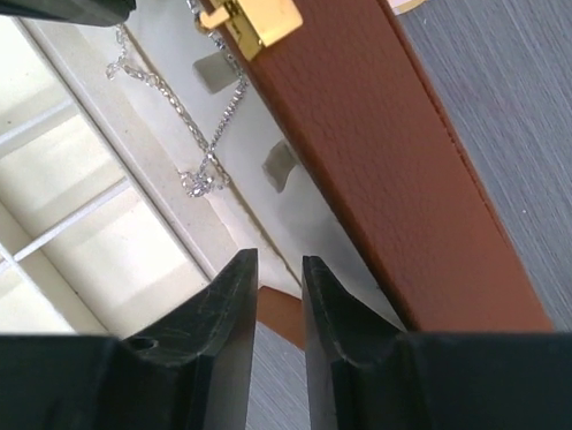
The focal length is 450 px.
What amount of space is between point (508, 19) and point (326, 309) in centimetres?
28.7

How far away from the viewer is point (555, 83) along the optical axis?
0.312 m

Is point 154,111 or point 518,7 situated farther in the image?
point 518,7

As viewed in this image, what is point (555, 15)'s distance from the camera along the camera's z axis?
302mm

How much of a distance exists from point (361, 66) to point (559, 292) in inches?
13.90

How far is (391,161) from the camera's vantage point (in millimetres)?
78

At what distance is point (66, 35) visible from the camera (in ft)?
0.672

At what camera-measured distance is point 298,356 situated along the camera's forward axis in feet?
1.056

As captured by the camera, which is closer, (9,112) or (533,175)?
(9,112)

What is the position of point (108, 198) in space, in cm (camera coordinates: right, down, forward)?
(-10.0, -0.9, 25.4)

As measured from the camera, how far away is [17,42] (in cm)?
24.4

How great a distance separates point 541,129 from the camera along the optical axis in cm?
31.8

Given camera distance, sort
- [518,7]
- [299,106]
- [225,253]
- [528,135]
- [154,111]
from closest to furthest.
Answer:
1. [299,106]
2. [154,111]
3. [225,253]
4. [518,7]
5. [528,135]

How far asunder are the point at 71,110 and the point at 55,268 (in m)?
0.097

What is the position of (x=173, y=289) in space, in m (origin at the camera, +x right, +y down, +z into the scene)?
(-0.073, 0.048, 0.292)

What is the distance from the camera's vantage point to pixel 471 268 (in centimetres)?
8.7

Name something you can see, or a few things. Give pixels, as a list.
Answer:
- thin silver necklace (225, 119)

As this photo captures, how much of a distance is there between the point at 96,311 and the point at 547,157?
0.329 meters
